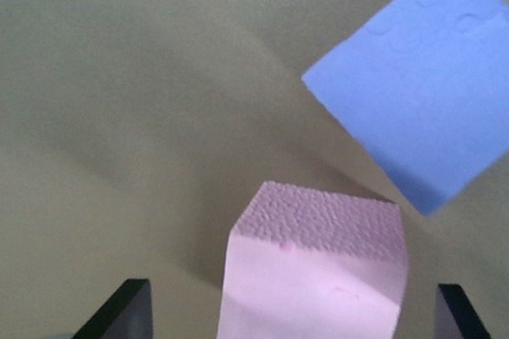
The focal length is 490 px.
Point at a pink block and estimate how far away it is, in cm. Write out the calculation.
Position in the image: (316, 258)
Opposite edges: (224, 286), (397, 316)
Size in the image = √((397 − 224)² + (316 − 286)²) = 176 px
Actual size ≈ 5.9 cm
Depth = focal length × actual size / size in the image = 490 × 5.9 / 176 = 16.4 cm
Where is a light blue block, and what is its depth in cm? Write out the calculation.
Position in the image: (441, 82)
Opposite edges: (380, 12), (500, 156)
Size in the image = √((500 − 380)² + (156 − 12)²) = 187 px
Actual size ≈ 5.7 cm
Depth = focal length × actual size / size in the image = 490 × 5.7 / 187 = 14.9 cm
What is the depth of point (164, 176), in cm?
22.1
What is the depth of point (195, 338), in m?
0.236
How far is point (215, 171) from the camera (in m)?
0.218
